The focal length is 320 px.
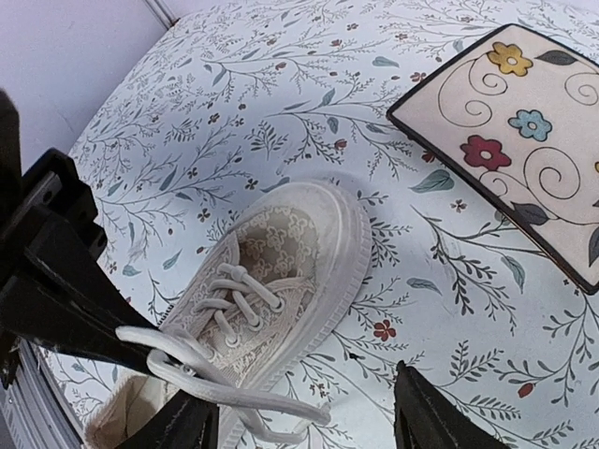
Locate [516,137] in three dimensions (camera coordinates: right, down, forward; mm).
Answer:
(168, -66, 204)

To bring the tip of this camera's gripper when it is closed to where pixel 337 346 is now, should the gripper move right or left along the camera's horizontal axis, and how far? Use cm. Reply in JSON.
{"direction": "right", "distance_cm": 2.3}

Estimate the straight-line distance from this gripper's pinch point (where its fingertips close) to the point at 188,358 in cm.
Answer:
3.8

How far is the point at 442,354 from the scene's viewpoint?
172 mm

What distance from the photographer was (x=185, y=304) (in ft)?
0.603

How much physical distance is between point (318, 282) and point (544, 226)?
5.93 inches

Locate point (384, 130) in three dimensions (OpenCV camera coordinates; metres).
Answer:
(0.072, -0.080, 0.262)

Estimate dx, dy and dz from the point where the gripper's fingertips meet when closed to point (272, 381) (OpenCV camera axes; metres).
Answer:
(-0.019, 0.050, 0.095)

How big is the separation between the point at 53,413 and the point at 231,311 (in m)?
0.325

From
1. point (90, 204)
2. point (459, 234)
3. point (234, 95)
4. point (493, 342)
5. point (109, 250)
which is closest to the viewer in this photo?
point (90, 204)

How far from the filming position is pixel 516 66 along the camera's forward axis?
23.0 cm

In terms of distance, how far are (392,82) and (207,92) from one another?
9.77 inches

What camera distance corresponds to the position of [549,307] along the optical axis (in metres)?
0.156

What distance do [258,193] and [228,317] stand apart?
0.442 feet

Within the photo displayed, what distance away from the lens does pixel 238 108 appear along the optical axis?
0.351 metres

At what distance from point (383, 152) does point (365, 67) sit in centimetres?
12.0

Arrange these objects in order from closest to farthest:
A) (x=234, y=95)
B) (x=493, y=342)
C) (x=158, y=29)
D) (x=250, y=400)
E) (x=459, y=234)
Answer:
(x=250, y=400)
(x=493, y=342)
(x=459, y=234)
(x=234, y=95)
(x=158, y=29)

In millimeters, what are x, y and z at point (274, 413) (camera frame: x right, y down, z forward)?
(-18, 130, 190)

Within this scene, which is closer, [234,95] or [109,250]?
[109,250]

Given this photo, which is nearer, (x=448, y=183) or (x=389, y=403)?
(x=389, y=403)

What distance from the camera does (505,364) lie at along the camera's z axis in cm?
15.4

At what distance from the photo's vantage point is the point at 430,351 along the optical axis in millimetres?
176

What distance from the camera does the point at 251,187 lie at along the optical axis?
28.7 centimetres

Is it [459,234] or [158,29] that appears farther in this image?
[158,29]

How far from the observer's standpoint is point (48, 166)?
108mm

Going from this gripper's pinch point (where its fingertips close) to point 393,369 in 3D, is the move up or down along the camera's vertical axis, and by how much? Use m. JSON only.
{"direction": "down", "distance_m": 0.039}

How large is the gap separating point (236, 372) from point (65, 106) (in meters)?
0.708
